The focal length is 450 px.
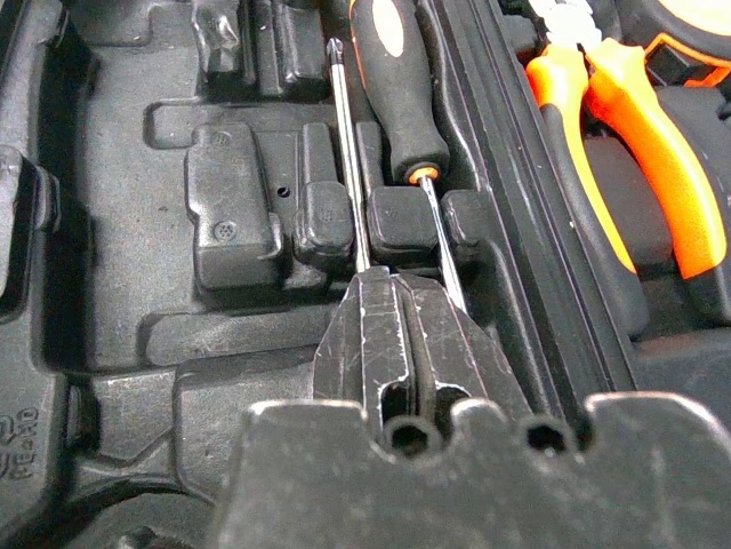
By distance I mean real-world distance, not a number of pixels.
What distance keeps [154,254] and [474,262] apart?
85 mm

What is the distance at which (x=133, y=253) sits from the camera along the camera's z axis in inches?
4.77

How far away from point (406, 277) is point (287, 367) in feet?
0.107

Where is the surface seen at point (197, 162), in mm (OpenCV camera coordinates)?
(-43, -28, 119)

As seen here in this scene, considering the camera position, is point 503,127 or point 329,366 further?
point 503,127

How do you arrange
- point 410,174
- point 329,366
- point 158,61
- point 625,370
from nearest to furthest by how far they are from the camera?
point 329,366, point 625,370, point 410,174, point 158,61

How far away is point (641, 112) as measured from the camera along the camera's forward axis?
0.471ft

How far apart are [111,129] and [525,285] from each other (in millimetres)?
128

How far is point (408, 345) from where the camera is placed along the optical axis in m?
0.069

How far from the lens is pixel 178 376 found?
0.098m

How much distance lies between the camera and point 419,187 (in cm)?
12.1

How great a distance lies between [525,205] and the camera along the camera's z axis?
12.3cm

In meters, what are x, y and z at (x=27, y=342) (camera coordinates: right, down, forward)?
(-0.069, 0.015, 0.093)

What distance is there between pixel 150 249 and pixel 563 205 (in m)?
0.112

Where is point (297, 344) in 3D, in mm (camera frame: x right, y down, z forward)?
(-17, 19, 117)

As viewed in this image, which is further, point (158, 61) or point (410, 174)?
point (158, 61)

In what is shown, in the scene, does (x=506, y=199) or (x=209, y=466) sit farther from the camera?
(x=506, y=199)

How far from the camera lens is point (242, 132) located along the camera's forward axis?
0.420 feet

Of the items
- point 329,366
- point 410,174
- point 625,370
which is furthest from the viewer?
point 410,174

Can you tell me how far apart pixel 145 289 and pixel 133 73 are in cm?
7.7

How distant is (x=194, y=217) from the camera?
0.112m

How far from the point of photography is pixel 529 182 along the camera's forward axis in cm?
12.6
